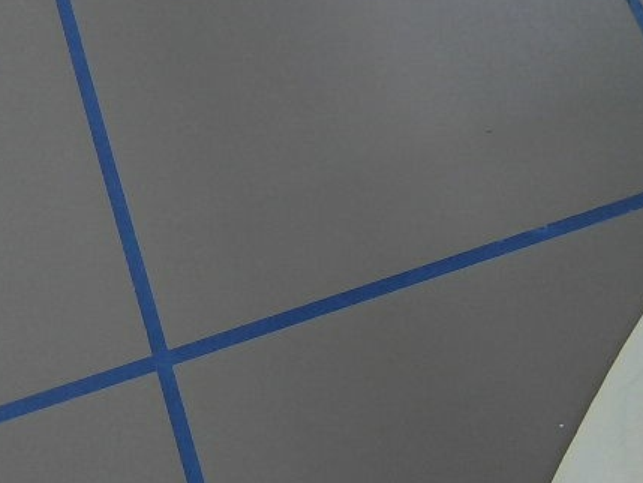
the point at x=345, y=128 z-depth ... 48.4 cm
the point at x=382, y=282 distance from lens ... 46.0 cm
the point at x=258, y=395 camera distance ... 44.0 cm
depth of the point at x=158, y=23 ... 49.8 cm
